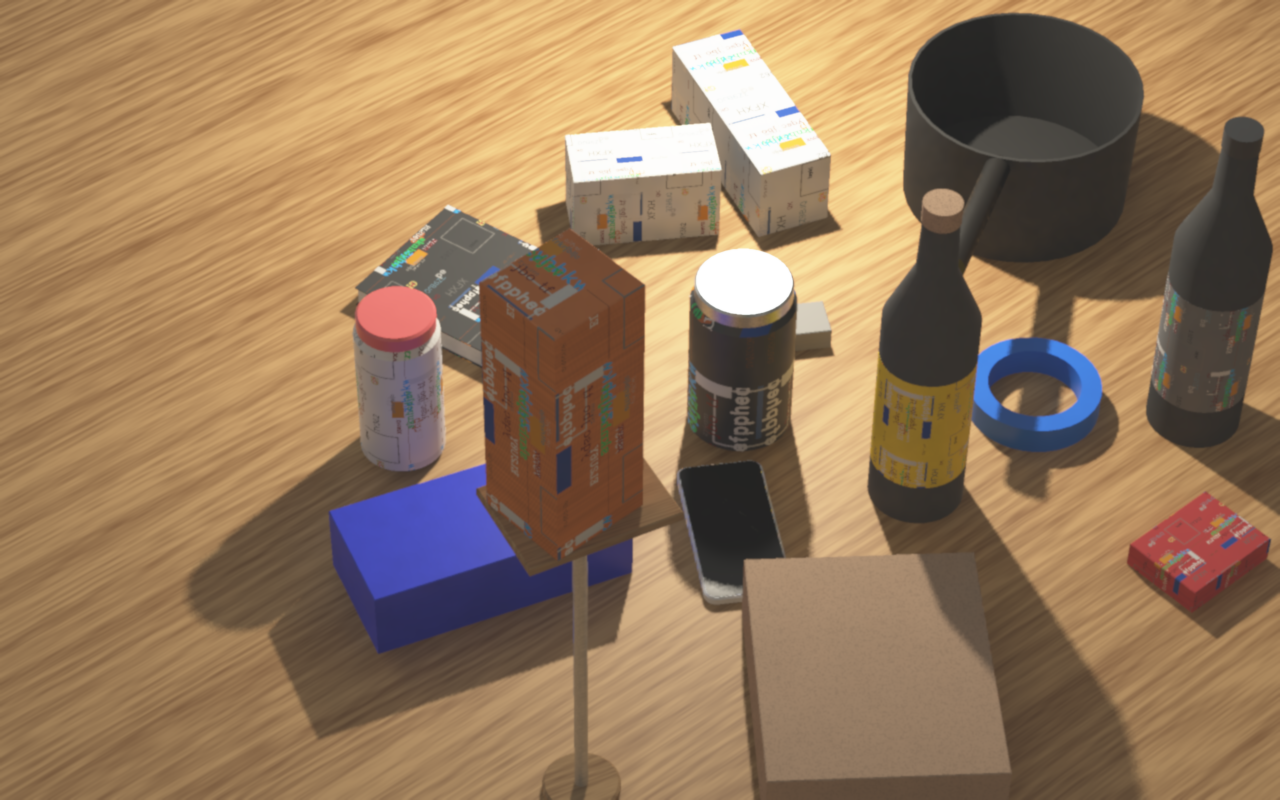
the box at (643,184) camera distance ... 2.7 metres
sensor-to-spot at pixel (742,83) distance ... 2.8 metres
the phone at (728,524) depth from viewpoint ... 2.5 metres
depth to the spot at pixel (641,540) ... 2.5 metres
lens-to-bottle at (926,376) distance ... 2.4 metres
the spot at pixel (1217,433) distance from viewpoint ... 2.6 metres
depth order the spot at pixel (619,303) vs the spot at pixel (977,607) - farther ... the spot at pixel (977,607)
